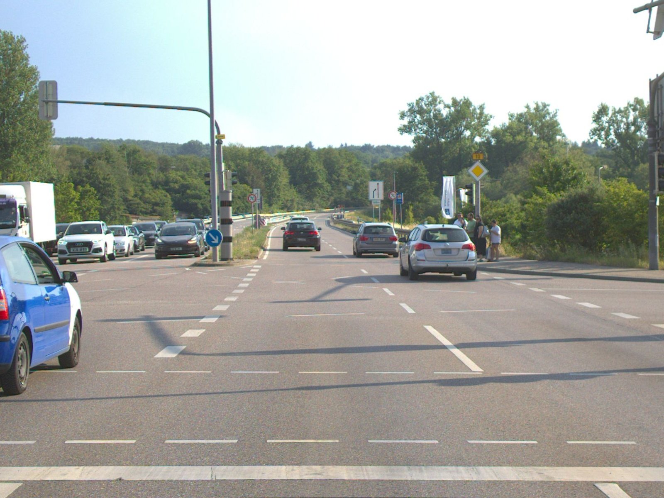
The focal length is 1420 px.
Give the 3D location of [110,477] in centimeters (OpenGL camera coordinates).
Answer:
(-134, -138, -863)

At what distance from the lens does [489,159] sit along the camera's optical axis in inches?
2124

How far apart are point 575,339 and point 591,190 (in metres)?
28.3

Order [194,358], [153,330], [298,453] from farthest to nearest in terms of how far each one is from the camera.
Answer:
[153,330] → [194,358] → [298,453]

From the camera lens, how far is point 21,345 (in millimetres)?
12375

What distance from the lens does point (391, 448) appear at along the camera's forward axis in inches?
386

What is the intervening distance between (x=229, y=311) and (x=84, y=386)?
430 inches

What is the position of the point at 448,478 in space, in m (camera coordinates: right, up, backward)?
(0.71, -1.38, -8.63)

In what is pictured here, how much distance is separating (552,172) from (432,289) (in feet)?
86.8

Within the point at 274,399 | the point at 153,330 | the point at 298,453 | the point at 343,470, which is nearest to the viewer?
the point at 343,470

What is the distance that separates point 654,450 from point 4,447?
4464 millimetres

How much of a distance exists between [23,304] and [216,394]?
1.92 metres

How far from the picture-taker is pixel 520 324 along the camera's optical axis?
2152 cm

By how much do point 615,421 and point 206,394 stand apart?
382cm

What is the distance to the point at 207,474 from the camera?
870cm

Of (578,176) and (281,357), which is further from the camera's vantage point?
(578,176)

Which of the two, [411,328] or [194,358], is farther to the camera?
[411,328]

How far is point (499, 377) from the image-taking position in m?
14.3

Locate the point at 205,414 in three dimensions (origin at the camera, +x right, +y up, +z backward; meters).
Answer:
(-1.02, -1.33, -11.48)

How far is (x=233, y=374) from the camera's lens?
577 inches

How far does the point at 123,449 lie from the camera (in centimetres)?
969

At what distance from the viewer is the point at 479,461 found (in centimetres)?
925
